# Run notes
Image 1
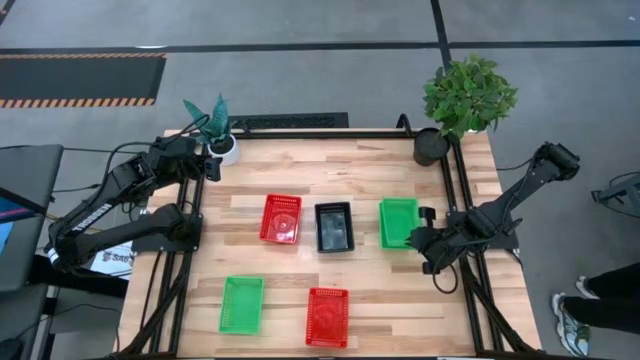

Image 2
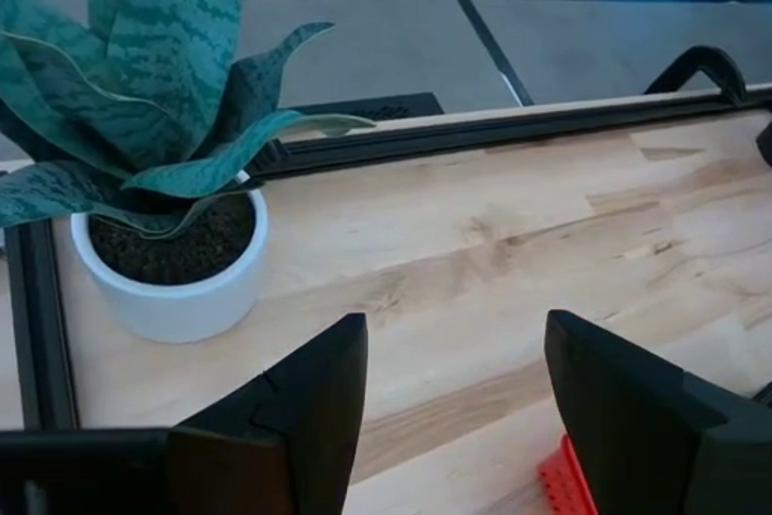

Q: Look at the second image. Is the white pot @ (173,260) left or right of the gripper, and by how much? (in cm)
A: 13.8 cm to the left
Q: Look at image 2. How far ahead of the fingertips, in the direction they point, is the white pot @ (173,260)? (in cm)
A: 14.5 cm
